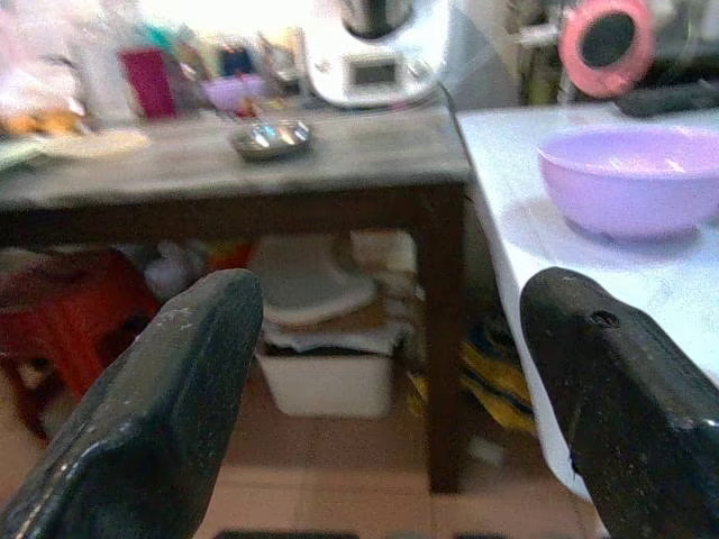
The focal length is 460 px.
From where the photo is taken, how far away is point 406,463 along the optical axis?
96.1 cm

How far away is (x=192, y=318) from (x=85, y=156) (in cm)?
86.7

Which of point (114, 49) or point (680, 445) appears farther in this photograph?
point (114, 49)

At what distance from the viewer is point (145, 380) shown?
6.1 centimetres

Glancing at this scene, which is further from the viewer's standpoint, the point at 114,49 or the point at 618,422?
the point at 114,49

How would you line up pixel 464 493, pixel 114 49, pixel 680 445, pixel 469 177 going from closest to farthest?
pixel 680 445, pixel 469 177, pixel 464 493, pixel 114 49

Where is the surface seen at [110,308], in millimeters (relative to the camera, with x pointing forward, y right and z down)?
(914, -506, 80)

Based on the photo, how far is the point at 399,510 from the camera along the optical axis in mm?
886

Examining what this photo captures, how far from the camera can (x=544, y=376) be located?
3.73 inches

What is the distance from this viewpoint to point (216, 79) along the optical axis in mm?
1109

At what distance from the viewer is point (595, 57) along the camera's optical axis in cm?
73.0

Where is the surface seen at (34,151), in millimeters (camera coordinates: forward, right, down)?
(782, -564, -201)

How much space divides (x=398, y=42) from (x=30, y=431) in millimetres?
973

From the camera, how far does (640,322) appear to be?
7.3 cm

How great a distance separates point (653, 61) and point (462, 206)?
48.7cm

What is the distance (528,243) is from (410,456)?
0.741 metres

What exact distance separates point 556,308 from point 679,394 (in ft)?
0.092

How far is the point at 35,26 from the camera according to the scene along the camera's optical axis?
1060mm

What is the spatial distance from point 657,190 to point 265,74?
95.9cm

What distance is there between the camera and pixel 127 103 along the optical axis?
43.81 inches

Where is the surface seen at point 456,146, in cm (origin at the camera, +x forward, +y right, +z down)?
(63.0, 12.8, -16.7)

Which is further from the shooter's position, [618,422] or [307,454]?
[307,454]

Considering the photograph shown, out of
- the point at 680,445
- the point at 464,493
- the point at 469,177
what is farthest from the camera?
the point at 464,493
